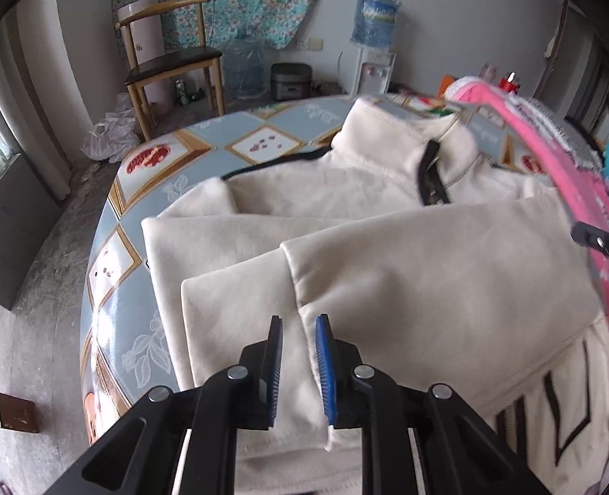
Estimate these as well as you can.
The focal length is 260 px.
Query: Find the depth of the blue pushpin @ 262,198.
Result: I'd need a view that shows the blue pushpin, and this one doesn't.
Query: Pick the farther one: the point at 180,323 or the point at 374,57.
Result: the point at 374,57
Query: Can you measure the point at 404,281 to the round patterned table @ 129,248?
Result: 22.2 centimeters
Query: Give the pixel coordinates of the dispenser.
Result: 370,62
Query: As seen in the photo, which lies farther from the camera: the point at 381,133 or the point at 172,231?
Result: the point at 381,133
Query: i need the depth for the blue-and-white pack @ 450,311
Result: The camera can't see the blue-and-white pack from here.
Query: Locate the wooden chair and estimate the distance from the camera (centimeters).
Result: 170,71, 71.6 centimeters
